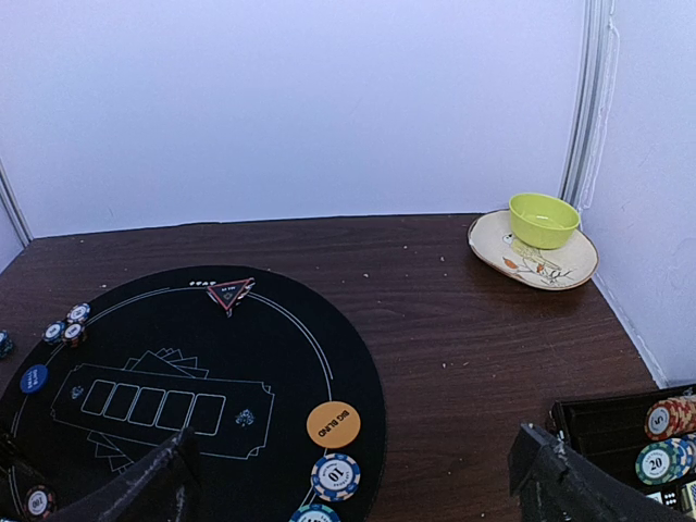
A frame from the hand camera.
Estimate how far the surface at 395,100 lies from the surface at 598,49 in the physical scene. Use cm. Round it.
35
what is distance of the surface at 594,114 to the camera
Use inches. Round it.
19
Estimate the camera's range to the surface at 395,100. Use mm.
523
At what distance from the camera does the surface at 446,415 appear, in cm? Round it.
31
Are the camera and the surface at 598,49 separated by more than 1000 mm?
no
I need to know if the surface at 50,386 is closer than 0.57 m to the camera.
yes
